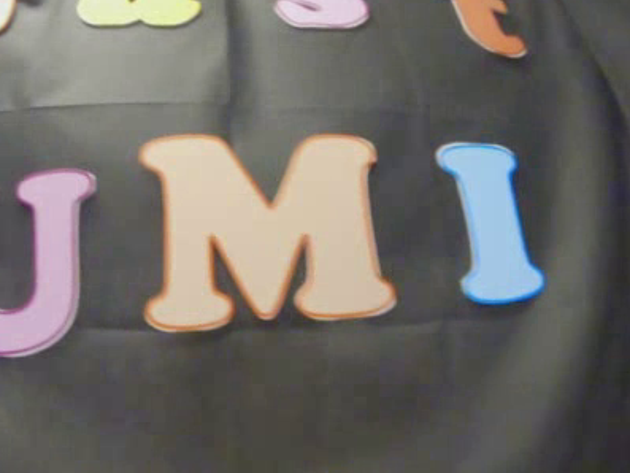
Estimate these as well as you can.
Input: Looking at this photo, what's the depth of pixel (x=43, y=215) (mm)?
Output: Roughly 675 mm from the viewpoint.
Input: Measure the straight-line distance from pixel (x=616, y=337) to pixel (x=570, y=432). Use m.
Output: It's about 0.225 m.
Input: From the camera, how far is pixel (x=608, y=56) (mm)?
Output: It's 1026 mm away.
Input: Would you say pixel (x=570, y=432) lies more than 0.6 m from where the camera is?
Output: Yes
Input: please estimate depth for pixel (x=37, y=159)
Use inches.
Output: Pixel (x=37, y=159) sits about 27.7 in away.
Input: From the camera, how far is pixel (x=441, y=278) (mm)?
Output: 766 mm or so.
